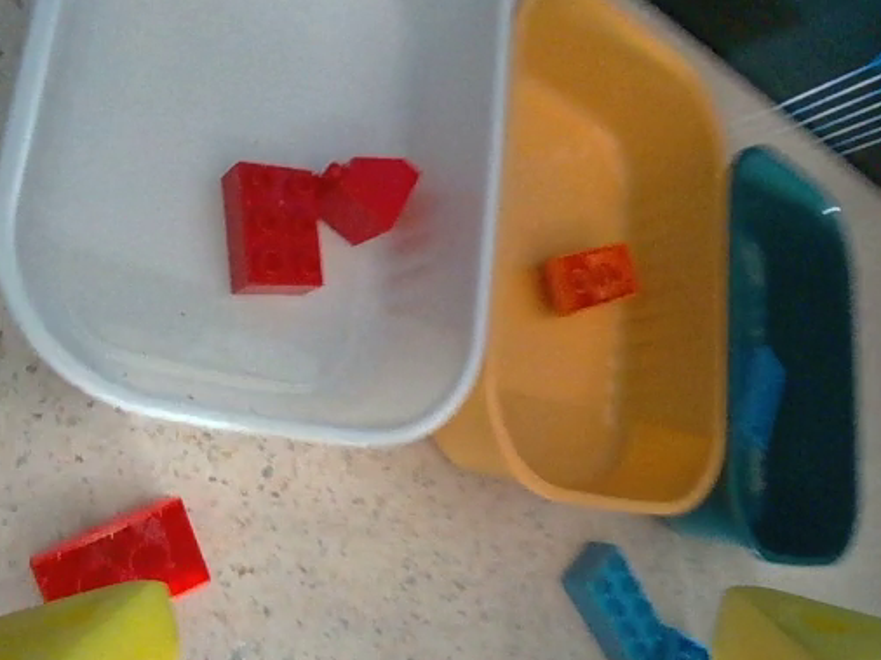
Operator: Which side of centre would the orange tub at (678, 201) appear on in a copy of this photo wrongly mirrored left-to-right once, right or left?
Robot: left
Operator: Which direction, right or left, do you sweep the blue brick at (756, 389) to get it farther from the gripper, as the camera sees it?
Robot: right
